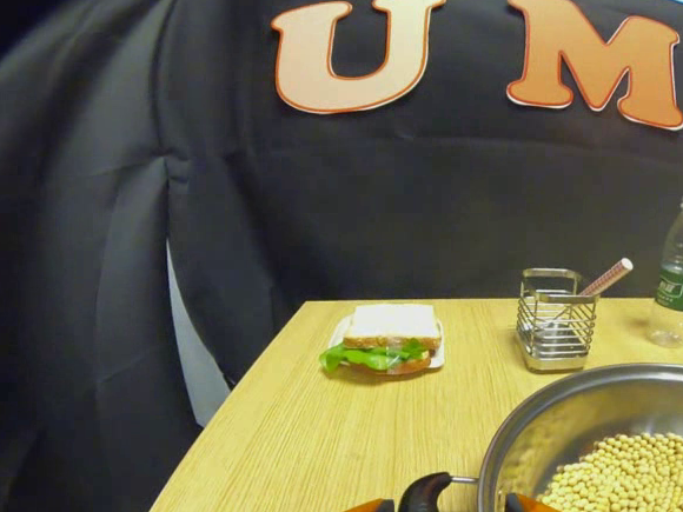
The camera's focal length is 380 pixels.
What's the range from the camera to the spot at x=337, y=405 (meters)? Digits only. 0.35
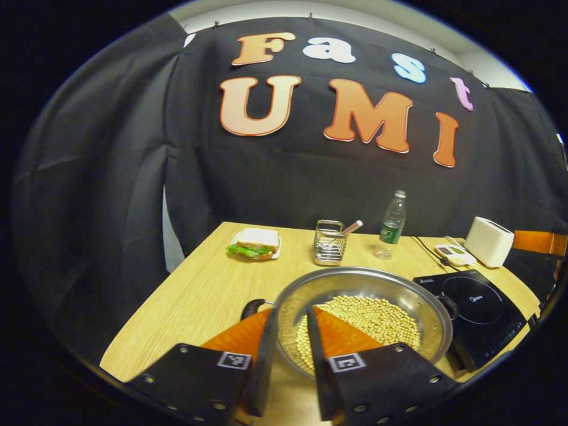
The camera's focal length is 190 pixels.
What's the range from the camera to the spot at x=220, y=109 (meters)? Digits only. 0.64
